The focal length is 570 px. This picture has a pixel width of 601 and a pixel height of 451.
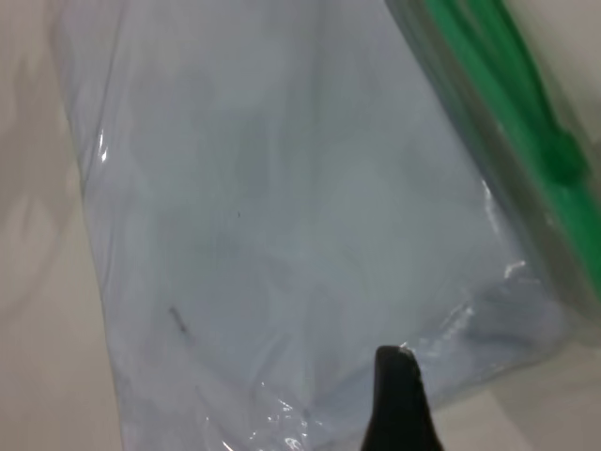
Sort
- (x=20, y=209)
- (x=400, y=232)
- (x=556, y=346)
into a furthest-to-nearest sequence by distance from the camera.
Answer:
(x=20, y=209)
(x=400, y=232)
(x=556, y=346)

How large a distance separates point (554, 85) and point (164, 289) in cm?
18.5

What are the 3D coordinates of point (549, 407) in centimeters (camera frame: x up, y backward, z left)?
(-4.4, -14.4, -6.4)

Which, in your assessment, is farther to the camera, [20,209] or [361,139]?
[20,209]

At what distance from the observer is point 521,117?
0.520 feet

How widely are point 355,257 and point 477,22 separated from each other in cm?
8.0

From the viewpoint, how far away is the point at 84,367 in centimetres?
31.9

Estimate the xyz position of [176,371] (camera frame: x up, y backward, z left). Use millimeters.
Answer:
(-64, -259, 54)

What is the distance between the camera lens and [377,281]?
18.3cm

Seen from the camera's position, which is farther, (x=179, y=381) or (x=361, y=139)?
(x=179, y=381)

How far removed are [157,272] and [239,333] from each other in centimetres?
6.3

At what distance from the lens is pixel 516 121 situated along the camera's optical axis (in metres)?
0.159

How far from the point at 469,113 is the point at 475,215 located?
0.031 metres

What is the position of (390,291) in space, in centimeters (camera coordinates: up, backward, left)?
(-1.9, -17.9, -3.0)

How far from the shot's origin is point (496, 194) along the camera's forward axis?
0.530ft

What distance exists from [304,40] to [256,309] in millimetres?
103

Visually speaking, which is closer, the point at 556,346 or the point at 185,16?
the point at 556,346

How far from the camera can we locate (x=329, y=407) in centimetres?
19.9

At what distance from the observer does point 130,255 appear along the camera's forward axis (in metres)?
0.290

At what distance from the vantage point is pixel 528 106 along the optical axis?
0.516ft

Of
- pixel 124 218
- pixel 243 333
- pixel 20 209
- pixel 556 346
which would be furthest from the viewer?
pixel 20 209

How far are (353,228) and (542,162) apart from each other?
61 millimetres

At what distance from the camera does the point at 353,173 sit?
0.627ft
